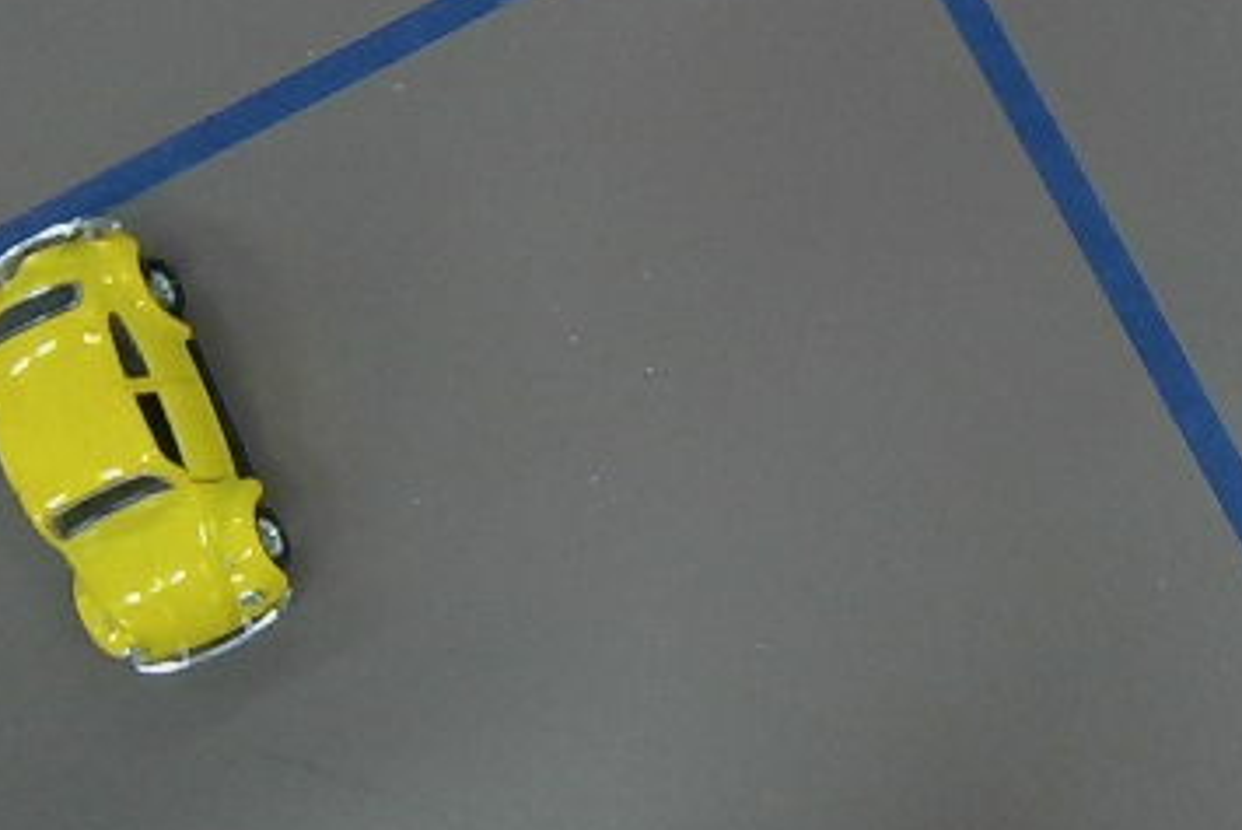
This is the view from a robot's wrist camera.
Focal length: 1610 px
Before I go further, how long is the yellow beetle toy car at (103, 411)?
4.5in.
camera to the yellow beetle toy car at (103, 411) distance pls
15.0in.
